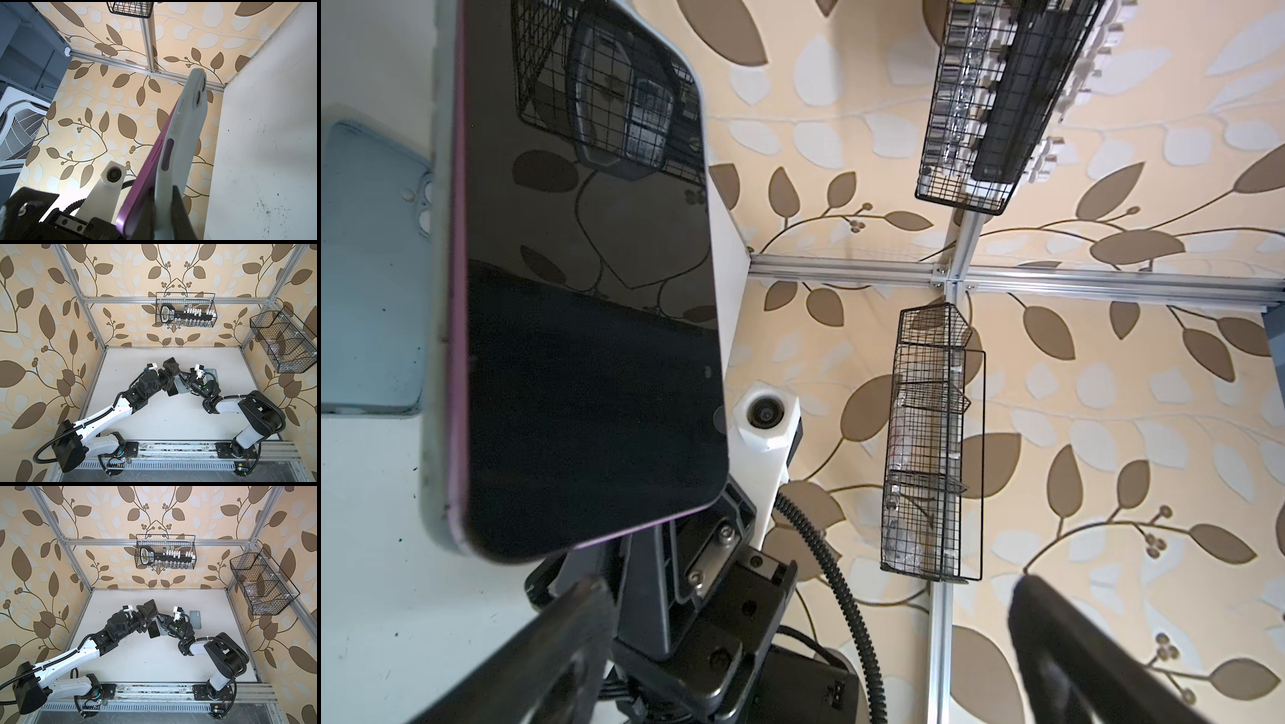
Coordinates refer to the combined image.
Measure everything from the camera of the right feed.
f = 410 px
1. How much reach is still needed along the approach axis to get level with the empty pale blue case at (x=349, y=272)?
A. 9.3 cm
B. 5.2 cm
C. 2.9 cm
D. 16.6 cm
D
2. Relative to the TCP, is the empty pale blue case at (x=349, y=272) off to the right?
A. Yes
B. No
B
